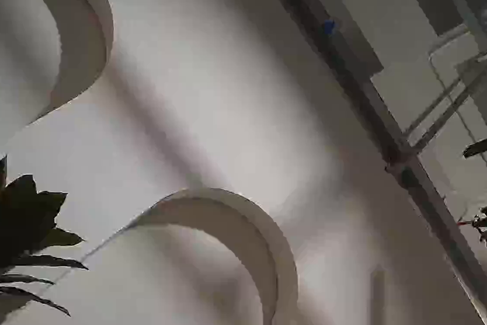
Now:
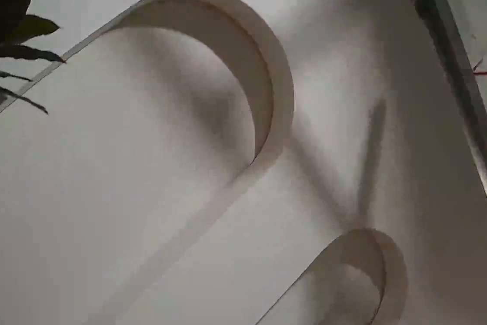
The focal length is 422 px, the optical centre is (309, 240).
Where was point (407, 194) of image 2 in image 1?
out of view
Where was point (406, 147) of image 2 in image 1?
[408, 307]
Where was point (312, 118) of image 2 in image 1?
[316, 293]
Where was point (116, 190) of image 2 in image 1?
out of view
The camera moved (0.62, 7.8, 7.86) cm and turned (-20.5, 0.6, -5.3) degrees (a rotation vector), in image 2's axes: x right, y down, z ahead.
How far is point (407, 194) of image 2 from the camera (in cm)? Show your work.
In image 1: out of view, so can't triangulate
Depth ≈ 230.5 cm
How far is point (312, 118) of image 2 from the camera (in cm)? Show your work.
In image 1: (316, 293)
Lens distortion: small
With the camera's turn undone = (316, 293) rotated by (20.5, -0.6, 5.3) degrees = (314, 140)
Disparity in y = 140 − 118 = 22 px
Pixels from centre = 140 − 240 = -100 px
Depth = (focal length × move down − pixels from centre × move ahead) / disparity = (422 × 7.8 − (-100) × 7.86) / 22 = (3291.6 − (-786)) / 22 = 4077.6 / 22 = 185.3 cm
